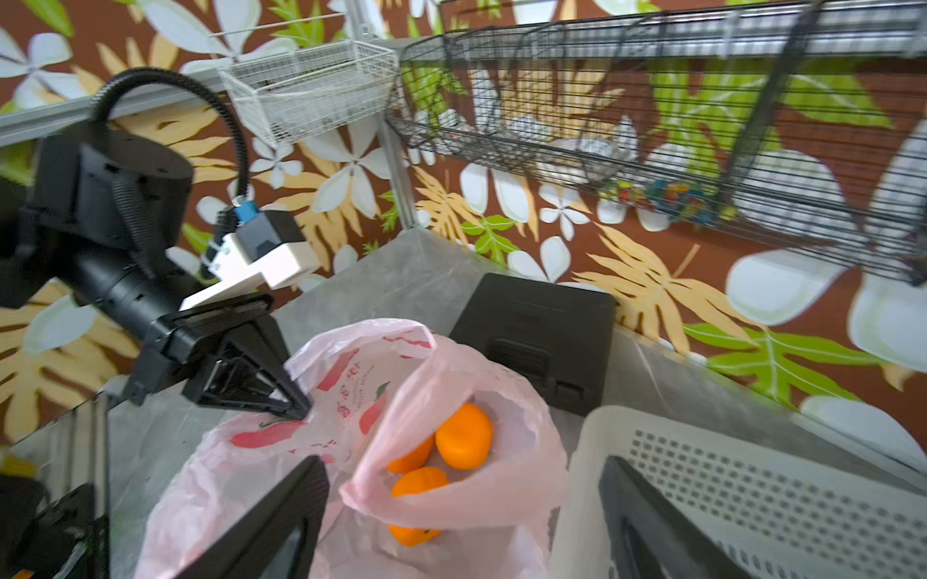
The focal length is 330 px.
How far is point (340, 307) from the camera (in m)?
0.705
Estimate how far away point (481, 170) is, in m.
0.655
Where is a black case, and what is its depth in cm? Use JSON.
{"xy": [539, 326], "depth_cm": 49.5}
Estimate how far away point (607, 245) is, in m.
0.526
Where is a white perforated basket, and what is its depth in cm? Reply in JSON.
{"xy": [799, 519], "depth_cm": 30.0}
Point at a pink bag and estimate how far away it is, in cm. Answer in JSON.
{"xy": [358, 363], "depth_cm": 27.8}
